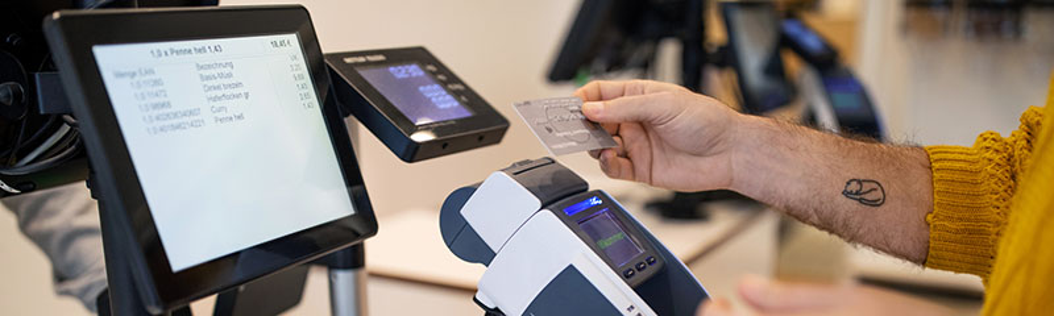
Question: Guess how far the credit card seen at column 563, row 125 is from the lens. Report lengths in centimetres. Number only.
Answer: 93.0

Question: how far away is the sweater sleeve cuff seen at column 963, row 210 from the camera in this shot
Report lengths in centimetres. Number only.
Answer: 108.5

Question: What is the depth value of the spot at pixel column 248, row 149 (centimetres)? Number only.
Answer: 80.7

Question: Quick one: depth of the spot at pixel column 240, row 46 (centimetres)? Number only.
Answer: 81.8

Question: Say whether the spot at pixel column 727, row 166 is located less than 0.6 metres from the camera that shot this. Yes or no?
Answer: No.

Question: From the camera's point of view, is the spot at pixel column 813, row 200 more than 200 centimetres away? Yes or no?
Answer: No.

